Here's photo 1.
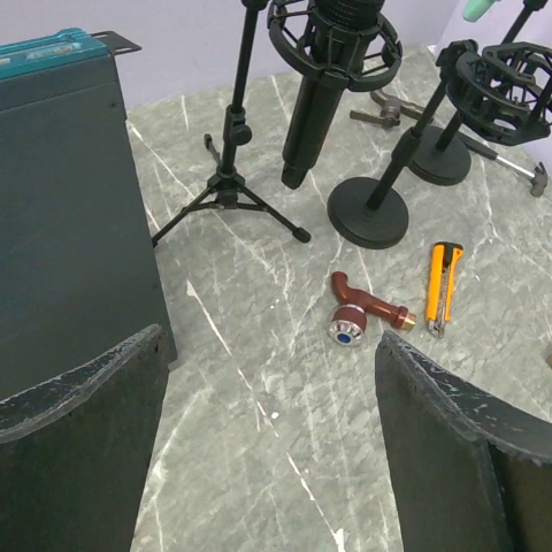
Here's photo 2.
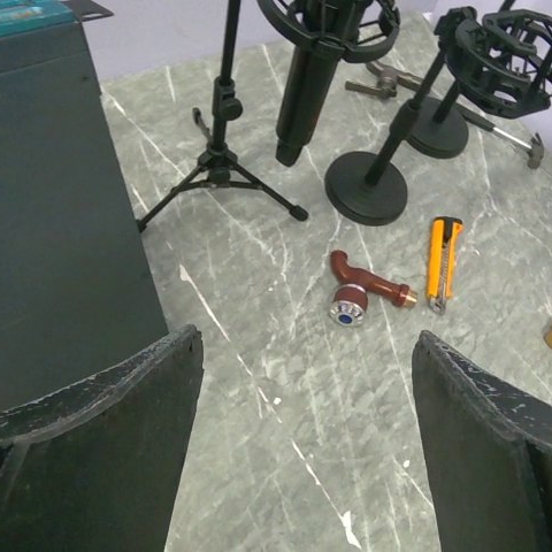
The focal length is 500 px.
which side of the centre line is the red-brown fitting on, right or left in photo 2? right
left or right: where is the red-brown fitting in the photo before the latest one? right
